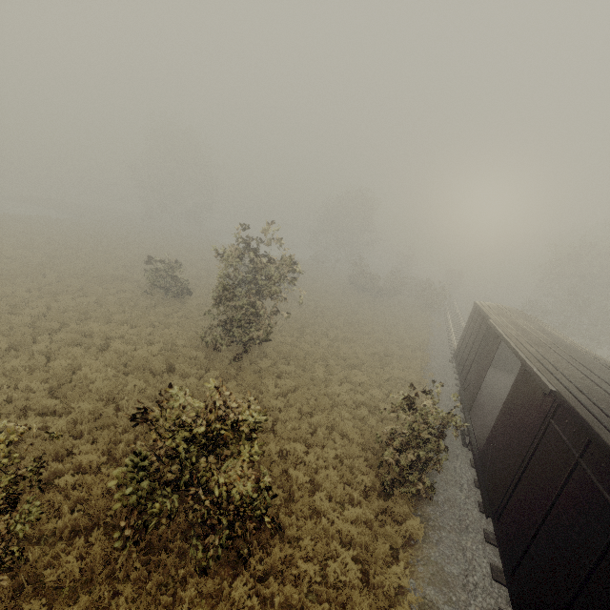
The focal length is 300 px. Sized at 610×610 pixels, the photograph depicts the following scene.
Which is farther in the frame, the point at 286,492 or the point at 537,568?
the point at 286,492

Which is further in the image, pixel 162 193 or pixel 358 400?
pixel 162 193

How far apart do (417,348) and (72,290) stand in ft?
75.9

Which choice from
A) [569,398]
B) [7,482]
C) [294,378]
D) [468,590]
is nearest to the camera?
[7,482]

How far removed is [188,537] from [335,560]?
11.8 ft

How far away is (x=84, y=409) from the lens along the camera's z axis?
938 centimetres

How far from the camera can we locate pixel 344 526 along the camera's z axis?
25.2 ft

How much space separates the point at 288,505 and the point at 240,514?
2.25 meters

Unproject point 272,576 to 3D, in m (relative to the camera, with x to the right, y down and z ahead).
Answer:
(-0.69, 5.70, 6.41)

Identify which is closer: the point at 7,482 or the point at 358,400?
the point at 7,482

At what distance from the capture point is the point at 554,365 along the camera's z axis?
311 inches

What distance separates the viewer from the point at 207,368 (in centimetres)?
1424

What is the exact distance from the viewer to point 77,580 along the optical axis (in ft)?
19.4

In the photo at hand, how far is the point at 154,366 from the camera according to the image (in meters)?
13.0

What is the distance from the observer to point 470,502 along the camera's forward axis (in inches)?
369

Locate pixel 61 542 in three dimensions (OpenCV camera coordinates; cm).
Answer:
(-504, 492, 631)

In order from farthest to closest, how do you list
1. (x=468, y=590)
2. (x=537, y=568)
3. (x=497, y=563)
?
(x=497, y=563)
(x=468, y=590)
(x=537, y=568)

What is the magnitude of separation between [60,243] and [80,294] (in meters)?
13.8

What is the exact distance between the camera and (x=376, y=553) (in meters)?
7.34

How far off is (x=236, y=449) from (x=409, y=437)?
5.59 metres

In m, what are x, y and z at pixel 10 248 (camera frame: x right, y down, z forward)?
(-21.72, -4.19, 22.53)

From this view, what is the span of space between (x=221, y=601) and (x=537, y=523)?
20.8ft
